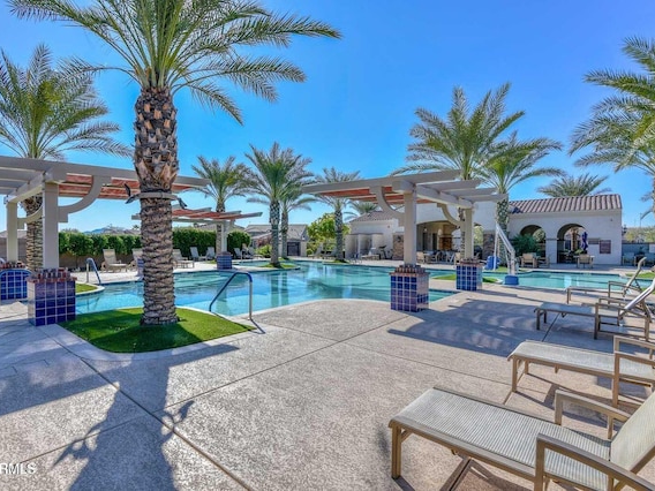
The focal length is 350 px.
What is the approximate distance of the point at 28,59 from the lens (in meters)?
12.1

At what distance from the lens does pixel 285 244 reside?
33.5 meters

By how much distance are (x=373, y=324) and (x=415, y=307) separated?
71.3 inches

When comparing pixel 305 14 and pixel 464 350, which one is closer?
pixel 464 350

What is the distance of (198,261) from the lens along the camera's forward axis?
32.1 m

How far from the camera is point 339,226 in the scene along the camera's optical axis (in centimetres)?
3140

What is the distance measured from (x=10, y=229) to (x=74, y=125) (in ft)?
14.4

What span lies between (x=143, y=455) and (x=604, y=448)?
11.6 feet

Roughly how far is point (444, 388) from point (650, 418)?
4.74 feet

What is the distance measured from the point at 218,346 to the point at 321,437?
10.9 ft

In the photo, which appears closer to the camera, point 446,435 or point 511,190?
point 446,435

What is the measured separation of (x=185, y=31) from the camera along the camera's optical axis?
712 cm

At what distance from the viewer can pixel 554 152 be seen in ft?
72.4

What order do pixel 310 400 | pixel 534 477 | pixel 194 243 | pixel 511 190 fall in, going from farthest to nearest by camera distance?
pixel 194 243
pixel 511 190
pixel 310 400
pixel 534 477

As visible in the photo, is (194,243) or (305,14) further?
(194,243)

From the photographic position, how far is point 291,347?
19.5 ft

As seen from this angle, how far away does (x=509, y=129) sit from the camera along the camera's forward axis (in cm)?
1815

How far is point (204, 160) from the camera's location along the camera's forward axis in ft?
89.0

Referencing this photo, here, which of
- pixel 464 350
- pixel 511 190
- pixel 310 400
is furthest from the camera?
pixel 511 190

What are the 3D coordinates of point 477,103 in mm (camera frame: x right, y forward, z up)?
(7299, 17111, 6913)

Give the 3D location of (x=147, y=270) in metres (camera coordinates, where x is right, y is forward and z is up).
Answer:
(-3.70, 7.11, -0.51)

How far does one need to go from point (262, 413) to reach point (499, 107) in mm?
18214

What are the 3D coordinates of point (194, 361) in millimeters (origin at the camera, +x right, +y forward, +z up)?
(-2010, 5240, -1748)
